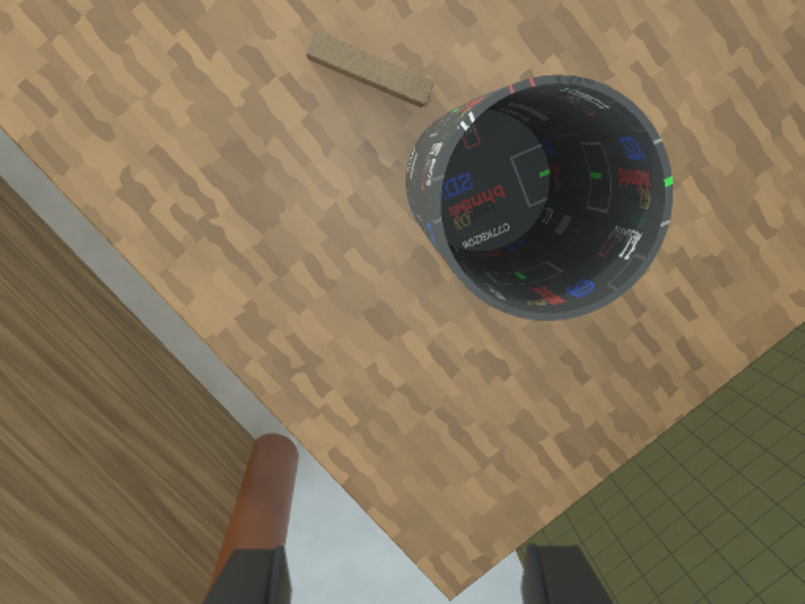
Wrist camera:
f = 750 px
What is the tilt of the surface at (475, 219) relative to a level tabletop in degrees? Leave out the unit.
0
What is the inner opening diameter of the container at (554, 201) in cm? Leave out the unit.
10.9
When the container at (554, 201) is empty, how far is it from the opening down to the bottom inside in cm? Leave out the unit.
20.1
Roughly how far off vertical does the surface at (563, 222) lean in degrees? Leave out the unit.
1
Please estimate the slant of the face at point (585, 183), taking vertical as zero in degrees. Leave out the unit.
1
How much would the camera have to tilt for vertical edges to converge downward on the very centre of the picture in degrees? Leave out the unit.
13
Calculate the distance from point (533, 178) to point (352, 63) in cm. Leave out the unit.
15.8
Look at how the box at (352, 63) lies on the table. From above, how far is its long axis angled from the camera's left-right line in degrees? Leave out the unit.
22
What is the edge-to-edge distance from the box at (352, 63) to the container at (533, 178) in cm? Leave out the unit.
1.3
